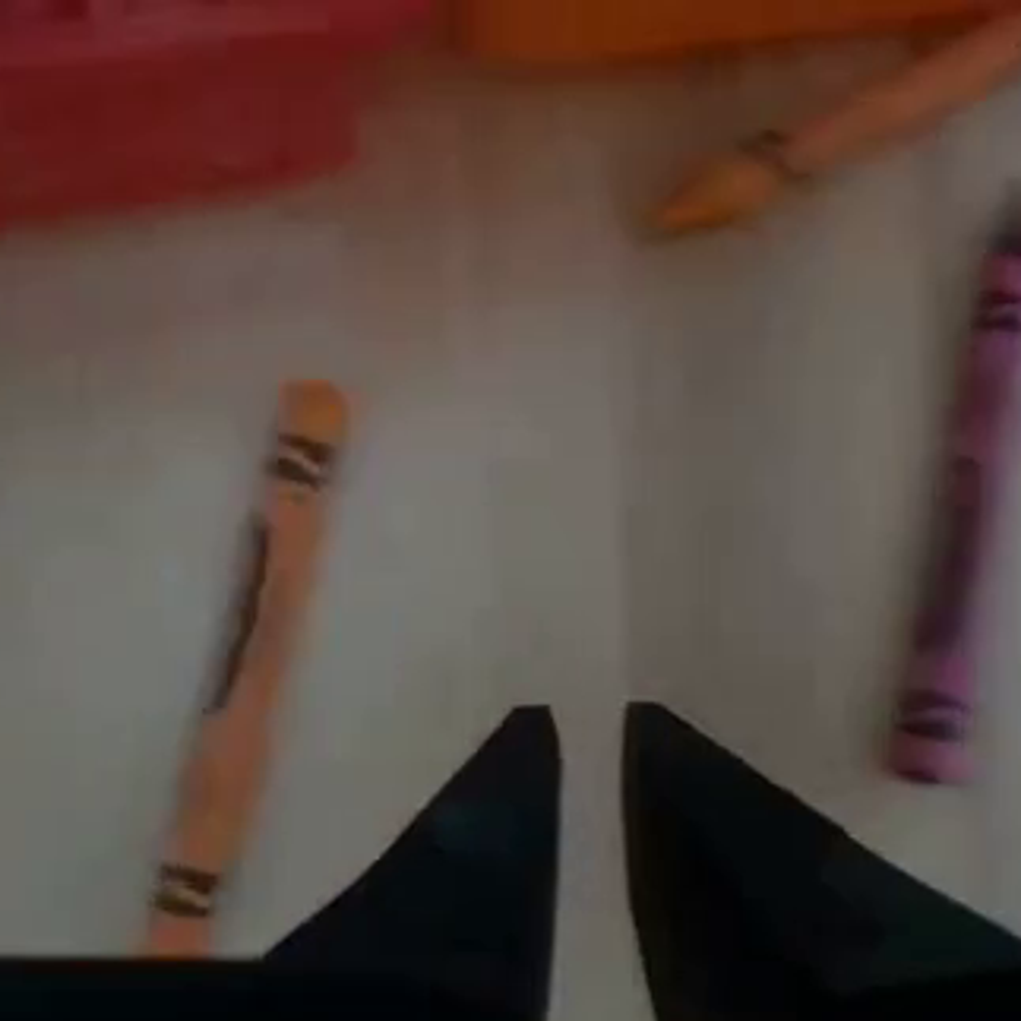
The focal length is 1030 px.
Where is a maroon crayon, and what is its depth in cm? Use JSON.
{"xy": [934, 715], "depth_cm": 15.1}
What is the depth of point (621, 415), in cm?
15.4
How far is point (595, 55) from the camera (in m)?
0.15
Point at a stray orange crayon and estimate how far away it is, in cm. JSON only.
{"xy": [981, 61], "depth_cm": 15.8}
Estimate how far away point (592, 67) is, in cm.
16.0
